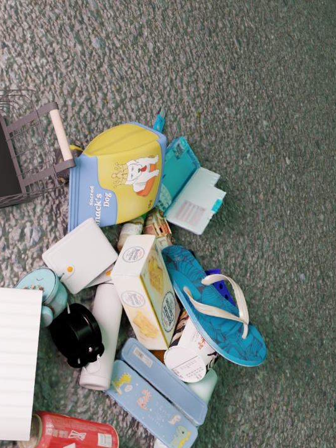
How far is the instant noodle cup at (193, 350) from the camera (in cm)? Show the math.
Opposite edges: (178, 319), (212, 366)
True size ~ 11.4 cm
Apparent size = sqrt((212 - 178)**2 + (366 - 319)**2) = 58 px
Focal length ~ 570 px
Distance = focal length * true size / apparent size = 570 * 11.4 / 58 = 112.0 cm
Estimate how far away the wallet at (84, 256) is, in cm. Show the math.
Opposite edges: (48, 267), (100, 227)
True size ~ 11.5 cm
Apparent size = sqrt((100 - 48)**2 + (267 - 227)**2) = 66 px
Distance = focal length * true size / apparent size = 570 * 11.5 / 66 = 99.3 cm
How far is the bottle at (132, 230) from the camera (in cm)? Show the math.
Opposite edges: (144, 215), (118, 251)
True size ~ 8.9 cm
Apparent size = sqrt((144 - 118)**2 + (251 - 215)**2) = 44 px
Distance = focal length * true size / apparent size = 570 * 8.9 / 44 = 115.3 cm
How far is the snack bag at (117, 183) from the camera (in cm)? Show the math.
Opposite edges: (117, 125), (117, 224)
True size ~ 18.0 cm
Apparent size = 224 - 125 = 99 px
Distance = focal length * true size / apparent size = 570 * 18.0 / 99 = 103.6 cm
